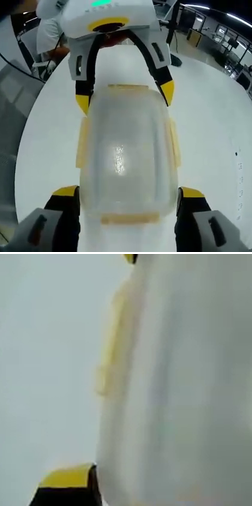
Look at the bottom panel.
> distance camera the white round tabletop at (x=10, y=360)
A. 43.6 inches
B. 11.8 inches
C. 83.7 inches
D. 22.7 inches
B
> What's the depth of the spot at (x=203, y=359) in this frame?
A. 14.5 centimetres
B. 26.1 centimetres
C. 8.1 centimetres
A
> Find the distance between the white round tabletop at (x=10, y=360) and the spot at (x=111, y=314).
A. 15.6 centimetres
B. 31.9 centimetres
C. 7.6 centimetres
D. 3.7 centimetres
A
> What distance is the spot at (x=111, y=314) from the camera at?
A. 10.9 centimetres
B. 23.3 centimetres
B
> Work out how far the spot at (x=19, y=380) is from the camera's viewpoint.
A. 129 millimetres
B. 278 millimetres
B
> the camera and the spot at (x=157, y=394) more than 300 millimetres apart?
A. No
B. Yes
A
